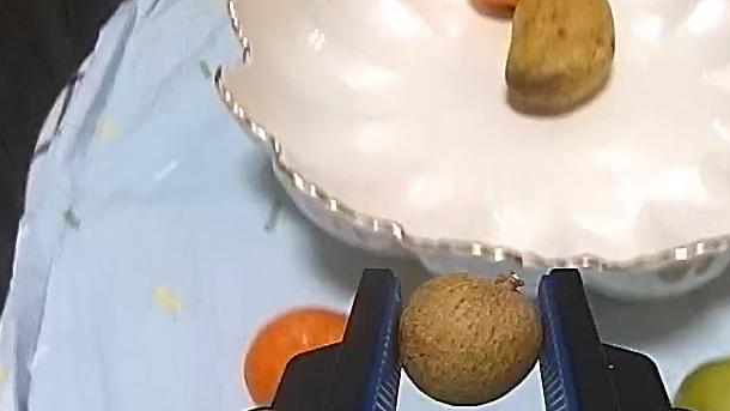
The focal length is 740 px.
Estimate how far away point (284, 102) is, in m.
0.299
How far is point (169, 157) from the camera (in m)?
0.326
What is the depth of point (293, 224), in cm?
29.8
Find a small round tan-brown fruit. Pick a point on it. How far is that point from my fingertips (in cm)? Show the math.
Where the fingertips would meet: pixel (466, 297), depth: about 13.1 cm
Small round tan-brown fruit: pixel (467, 330), depth: about 10.6 cm
Forward = object depth - fingertip depth = 10.6 - 13.1 = -2.5 cm
Right of the fingertips: about 0.0 cm
Down from the fingertips: about -0.2 cm
Total distance = sqrt(forward^2 + right^2 + down^2) = sqrt((-2.5)^2 + 0.0^2 + (-0.2)^2) = 2.5 cm
